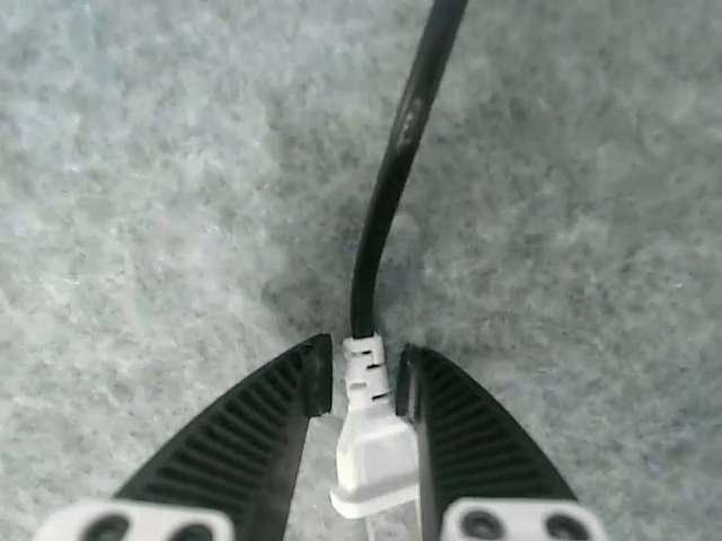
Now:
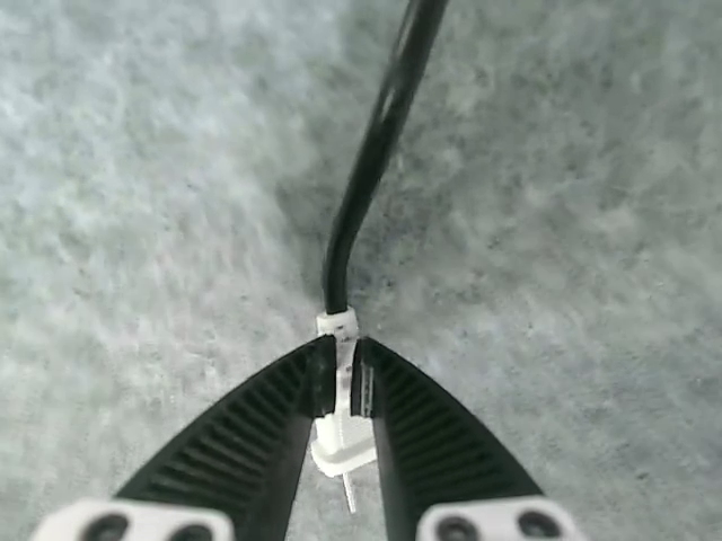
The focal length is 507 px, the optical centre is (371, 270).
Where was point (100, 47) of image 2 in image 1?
[112, 222]
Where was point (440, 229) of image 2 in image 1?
[424, 290]
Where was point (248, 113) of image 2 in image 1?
[230, 238]
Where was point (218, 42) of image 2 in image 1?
[193, 190]
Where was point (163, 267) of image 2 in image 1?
[197, 393]
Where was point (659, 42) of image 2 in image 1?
[554, 62]
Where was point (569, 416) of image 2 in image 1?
[648, 462]
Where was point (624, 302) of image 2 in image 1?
[646, 315]
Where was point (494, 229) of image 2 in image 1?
[475, 276]
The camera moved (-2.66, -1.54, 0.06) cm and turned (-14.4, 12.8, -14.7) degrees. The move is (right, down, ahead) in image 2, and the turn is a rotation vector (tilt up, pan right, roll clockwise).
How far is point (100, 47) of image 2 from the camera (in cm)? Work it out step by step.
Same point in image 1: (112, 222)
Lens distortion: small
With the camera's turn undone = (112, 222) rotated by (14.4, -12.8, 14.7) degrees = (-37, -31)
Shift in x = -37 − 100 = -137 px
Pixels from centre = -37 − 371 = -408 px
Depth = (focal length × move right − pixels from centre × move ahead) / shift = (507 × (-2.66) − (-408) × 0.06) / (-137) = (-1348.62 − (-24.48)) / (-137) = -1324.14 / (-137) = 9.7 cm
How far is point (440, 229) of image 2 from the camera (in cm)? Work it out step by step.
Same point in image 1: (424, 290)
Lens distortion: small
With the camera's turn undone = (424, 290) rotated by (14.4, -12.8, 14.7) degrees = (321, 160)
Shift in x = 321 − 440 = -119 px
Pixels from centre = 321 − 371 = -50 px
Depth = (focal length × move right − pixels from centre × move ahead) / shift = (507 × (-2.66) − (-50) × 0.06) / (-119) = (-1348.62 − (-3)) / (-119) = -1345.62 / (-119) = 11.3 cm
